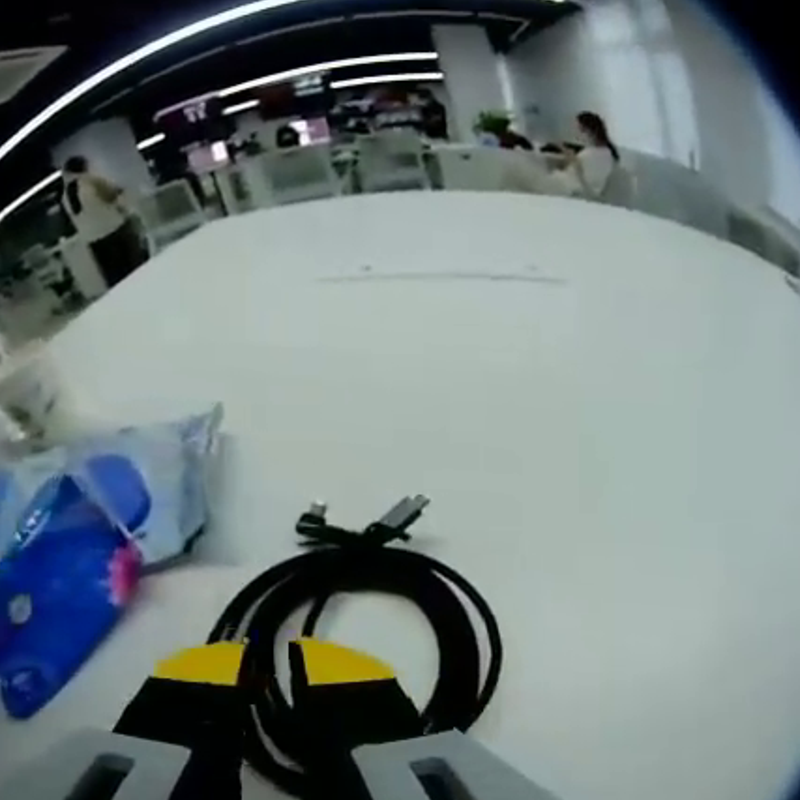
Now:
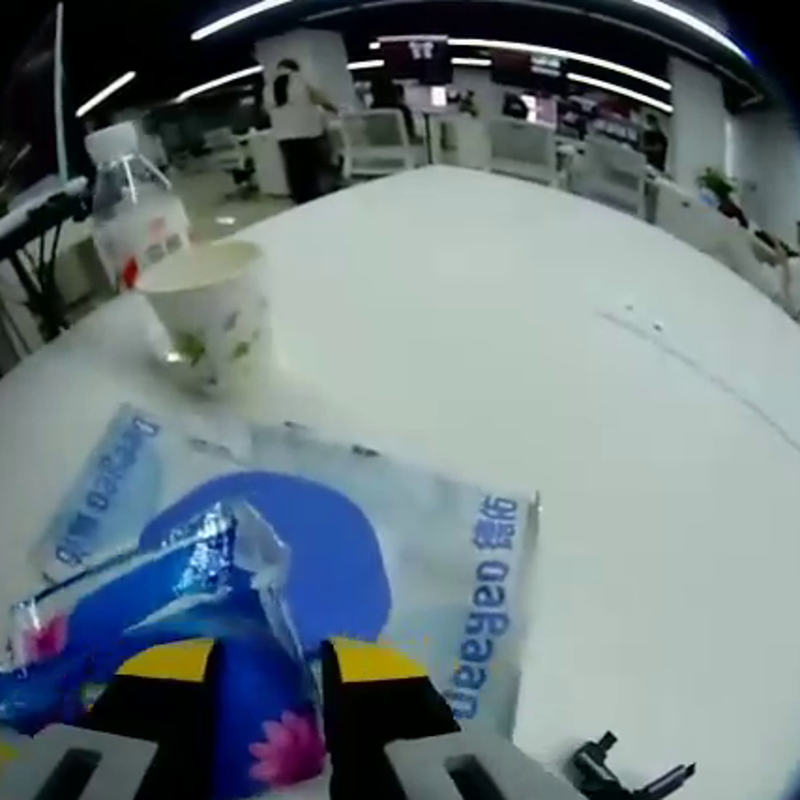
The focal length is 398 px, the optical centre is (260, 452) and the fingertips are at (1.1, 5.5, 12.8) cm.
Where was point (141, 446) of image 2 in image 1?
[7, 485]
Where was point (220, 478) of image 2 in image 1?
[52, 477]
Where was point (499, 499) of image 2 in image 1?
[199, 416]
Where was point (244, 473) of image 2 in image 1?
[64, 468]
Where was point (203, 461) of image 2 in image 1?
[42, 475]
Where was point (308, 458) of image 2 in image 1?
[97, 446]
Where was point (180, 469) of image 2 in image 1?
[31, 485]
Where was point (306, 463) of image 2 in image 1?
[96, 449]
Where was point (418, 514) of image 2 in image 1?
[156, 444]
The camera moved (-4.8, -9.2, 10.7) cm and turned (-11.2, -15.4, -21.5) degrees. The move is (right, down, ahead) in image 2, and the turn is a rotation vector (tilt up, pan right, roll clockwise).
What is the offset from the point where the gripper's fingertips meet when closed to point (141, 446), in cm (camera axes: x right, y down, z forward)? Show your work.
In image 1: (7, 485)
Lens distortion: too large to triangulate
Depth ~ 20.6 cm
Right of the camera ~ -6.4 cm
Down from the camera ~ -0.3 cm
From the fingertips = (right, down, depth) - fingertips = (-6.4, -0.3, 20.6) - (1.1, 5.5, 12.8) = (-7.5, -5.8, 7.8) cm
Between the fingers? no
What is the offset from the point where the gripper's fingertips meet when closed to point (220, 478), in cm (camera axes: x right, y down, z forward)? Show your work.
In image 1: (52, 477)
Lens distortion: significant, but it mostly cancels in the depth
Corrected for the turn = (52, 477) rotated by (11.2, 15.4, 21.5) degrees = (188, 348)
Shift in y = 348 - 478 = -130 px
Pixels from centre = 348 - 452 = -104 px
Depth = (focal length * move down - pixels from centre * move ahead) / shift = (398 * (-9.2) - (-104) * 10.7) / (-130) = (-3661.6 - (-1112.8)) / (-130) = -2548.8 / (-130) = 19.6 cm
Right of the camera = (x - centre x) * depth / focal length = (220 - 260) * 19.6 / 398 = -2.0 cm
Down from the camera = (y - centre y) * depth / focal length = (478 - 452) * 19.6 / 398 = 1.3 cm
From the fingertips = (right, down, depth) - fingertips = (-2.0, 1.3, 19.6) - (1.1, 5.5, 12.8) = (-3.1, -4.2, 6.8) cm
Between the fingers? no
